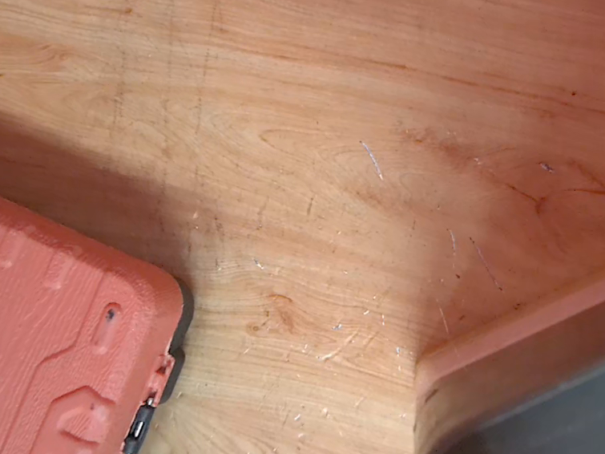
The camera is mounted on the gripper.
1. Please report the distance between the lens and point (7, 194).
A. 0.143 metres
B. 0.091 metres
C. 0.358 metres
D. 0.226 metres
C
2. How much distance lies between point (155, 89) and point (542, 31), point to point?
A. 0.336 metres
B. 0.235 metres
B
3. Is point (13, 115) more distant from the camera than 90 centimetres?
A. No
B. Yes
A
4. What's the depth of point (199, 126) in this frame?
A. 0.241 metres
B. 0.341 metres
B
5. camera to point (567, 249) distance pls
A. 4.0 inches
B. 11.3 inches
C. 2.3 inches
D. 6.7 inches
B
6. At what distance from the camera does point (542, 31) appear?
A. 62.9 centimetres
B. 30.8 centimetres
B
